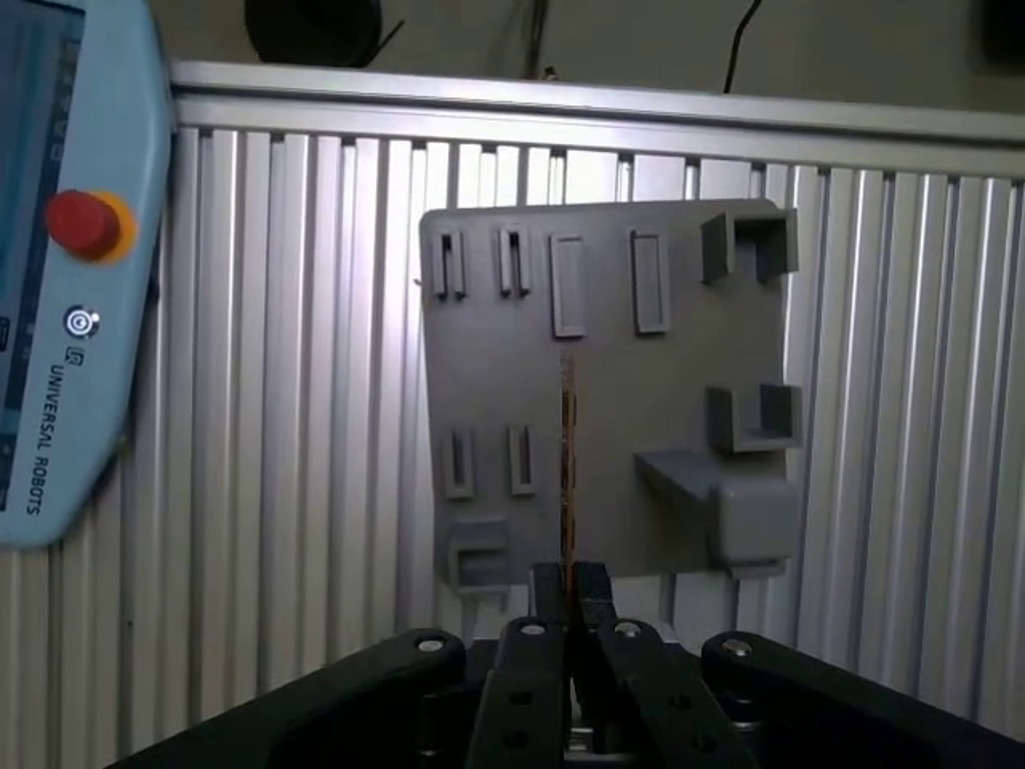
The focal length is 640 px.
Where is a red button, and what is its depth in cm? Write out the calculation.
Location: (84, 225)
Edges: (67, 249), (97, 198)
Span in pixels = √((97 - 67)² + (249 - 198)²) = 59 px
Physical span ≈ 2.8 cm
Distance from the camera = focal length · physical span / span in pixels = 640 · 2.8 / 59 = 30.4 cm
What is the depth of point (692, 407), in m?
0.365
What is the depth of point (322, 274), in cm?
35.8
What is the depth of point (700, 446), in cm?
36.6
